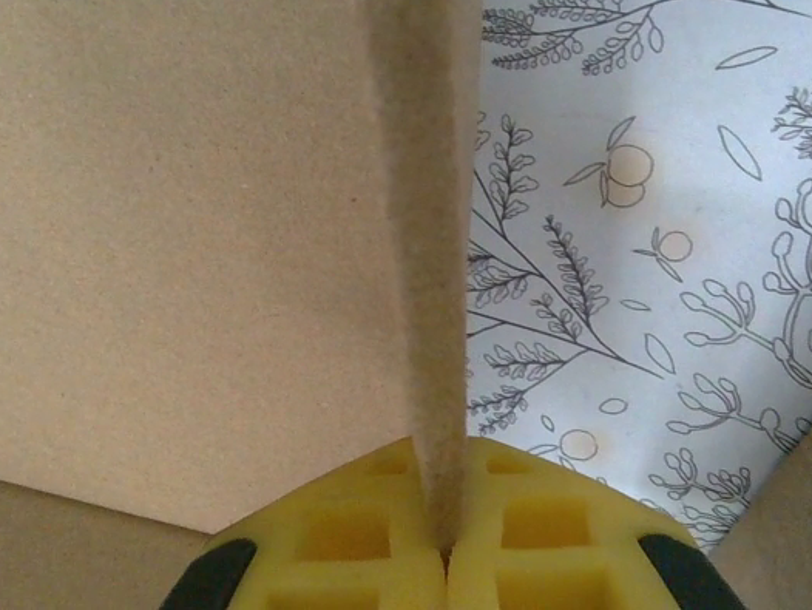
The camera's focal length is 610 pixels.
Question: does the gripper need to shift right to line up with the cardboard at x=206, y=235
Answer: No

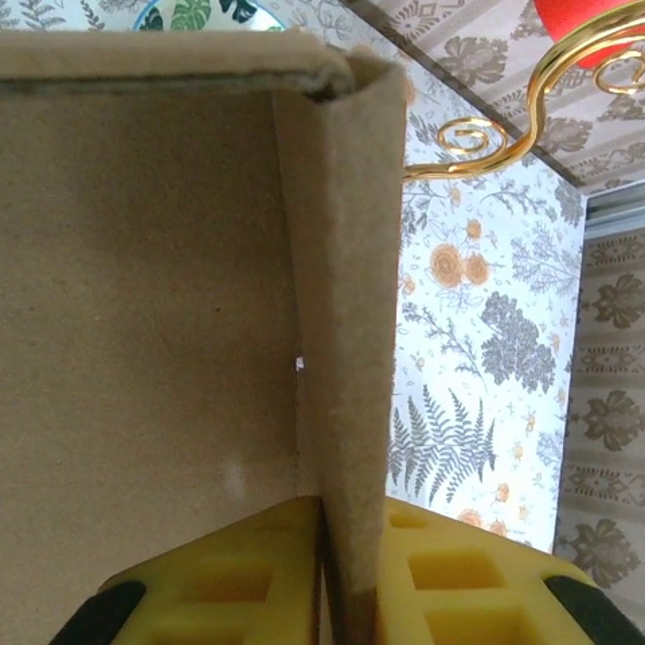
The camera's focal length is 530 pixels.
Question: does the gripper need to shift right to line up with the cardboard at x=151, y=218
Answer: No

